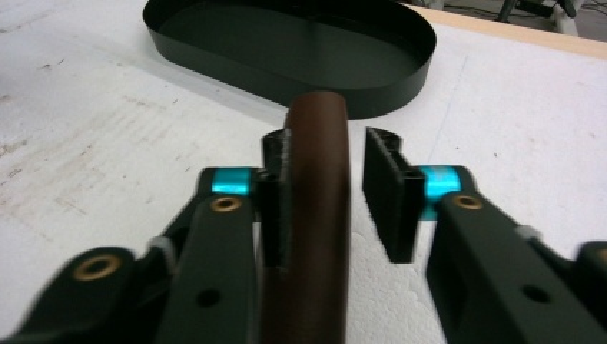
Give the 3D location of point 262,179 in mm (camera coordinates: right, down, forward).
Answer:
(-11, 2, 83)

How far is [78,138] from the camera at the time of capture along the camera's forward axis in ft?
0.798

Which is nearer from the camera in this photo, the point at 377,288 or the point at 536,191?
the point at 377,288

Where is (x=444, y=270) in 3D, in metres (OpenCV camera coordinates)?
(0.032, 0.023, 0.071)

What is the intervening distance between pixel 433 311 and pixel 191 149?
188mm

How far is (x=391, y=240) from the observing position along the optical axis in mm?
89

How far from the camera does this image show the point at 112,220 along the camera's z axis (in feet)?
0.642

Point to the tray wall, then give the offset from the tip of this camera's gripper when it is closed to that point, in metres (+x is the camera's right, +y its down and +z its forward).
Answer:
(358, 93), offset (0.031, -0.063, 0.113)

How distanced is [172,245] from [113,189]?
0.172 m

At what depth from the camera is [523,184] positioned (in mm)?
201

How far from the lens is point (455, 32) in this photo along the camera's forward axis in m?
0.322

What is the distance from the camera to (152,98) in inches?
10.67

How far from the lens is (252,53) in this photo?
1.014ft

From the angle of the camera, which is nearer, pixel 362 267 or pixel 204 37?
pixel 362 267

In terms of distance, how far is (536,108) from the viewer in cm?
24.6

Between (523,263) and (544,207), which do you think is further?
(544,207)

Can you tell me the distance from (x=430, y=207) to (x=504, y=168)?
0.535 ft

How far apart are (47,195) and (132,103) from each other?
0.098 m
